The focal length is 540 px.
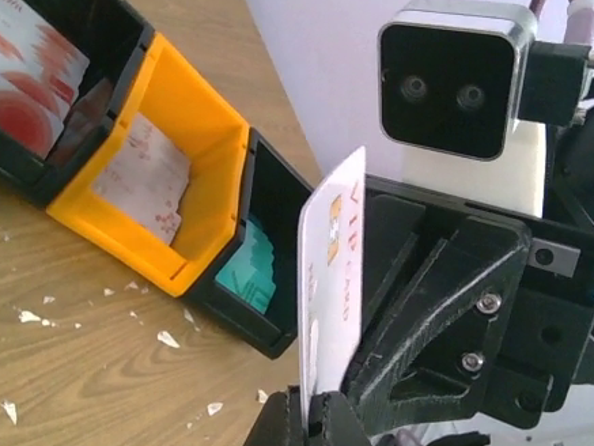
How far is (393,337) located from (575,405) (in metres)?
0.703

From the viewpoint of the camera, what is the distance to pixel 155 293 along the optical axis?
437mm

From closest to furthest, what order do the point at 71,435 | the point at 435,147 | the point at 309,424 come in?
the point at 309,424, the point at 435,147, the point at 71,435

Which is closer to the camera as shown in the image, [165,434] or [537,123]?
[537,123]

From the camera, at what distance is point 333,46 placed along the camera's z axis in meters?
0.819

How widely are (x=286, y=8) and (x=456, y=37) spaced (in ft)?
2.482

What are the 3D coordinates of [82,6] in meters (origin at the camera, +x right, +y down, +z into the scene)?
(-0.170, -0.172, 0.425)

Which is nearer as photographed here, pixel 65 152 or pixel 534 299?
pixel 534 299

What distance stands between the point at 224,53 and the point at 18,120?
37.7 cm

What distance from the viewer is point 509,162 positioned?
0.580ft

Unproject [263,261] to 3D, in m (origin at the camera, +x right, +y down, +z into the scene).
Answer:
(-0.034, 0.039, 0.537)

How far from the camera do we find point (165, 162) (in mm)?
482

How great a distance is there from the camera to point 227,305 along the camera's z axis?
0.440 meters

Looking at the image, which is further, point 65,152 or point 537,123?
point 65,152

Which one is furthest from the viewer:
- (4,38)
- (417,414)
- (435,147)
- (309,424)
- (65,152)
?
(4,38)

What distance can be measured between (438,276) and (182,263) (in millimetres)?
292

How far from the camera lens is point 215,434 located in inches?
16.88

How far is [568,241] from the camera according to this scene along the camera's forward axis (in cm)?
17.4

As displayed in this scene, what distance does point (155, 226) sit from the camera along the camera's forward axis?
44.0cm

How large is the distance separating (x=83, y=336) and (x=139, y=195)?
12.6 cm

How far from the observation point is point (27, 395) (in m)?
0.320

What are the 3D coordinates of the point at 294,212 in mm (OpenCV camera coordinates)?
(-3, -11, 574)

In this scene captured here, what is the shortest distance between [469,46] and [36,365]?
31.1 cm
